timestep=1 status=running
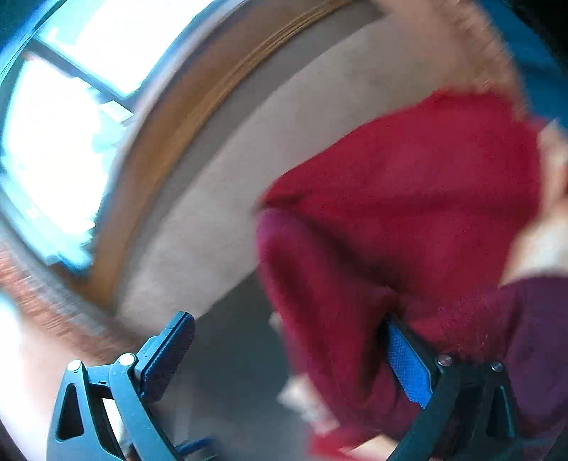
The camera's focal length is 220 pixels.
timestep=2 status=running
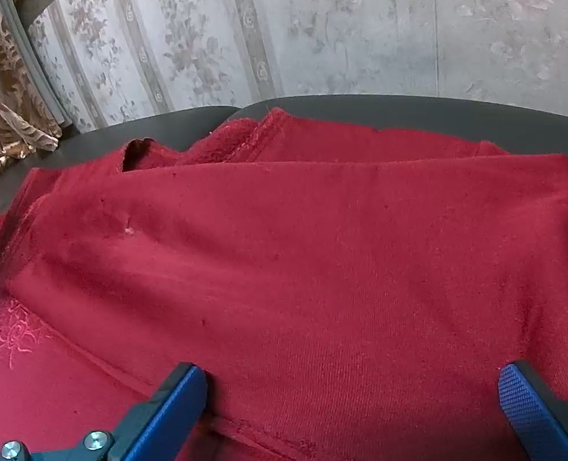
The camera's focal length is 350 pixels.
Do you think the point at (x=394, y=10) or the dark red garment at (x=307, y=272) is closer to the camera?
The dark red garment at (x=307, y=272).
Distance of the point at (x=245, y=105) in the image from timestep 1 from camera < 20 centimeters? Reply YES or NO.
NO.
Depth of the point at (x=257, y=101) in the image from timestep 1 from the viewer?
36 centimeters.
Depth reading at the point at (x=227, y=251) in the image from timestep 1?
57 centimeters.
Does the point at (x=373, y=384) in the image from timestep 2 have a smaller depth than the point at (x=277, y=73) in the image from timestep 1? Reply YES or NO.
YES.
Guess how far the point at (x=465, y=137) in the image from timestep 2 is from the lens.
22 centimeters.
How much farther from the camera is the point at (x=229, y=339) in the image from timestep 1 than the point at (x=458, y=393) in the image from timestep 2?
33 centimeters.
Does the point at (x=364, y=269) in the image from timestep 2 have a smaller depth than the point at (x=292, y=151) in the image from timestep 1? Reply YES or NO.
YES.
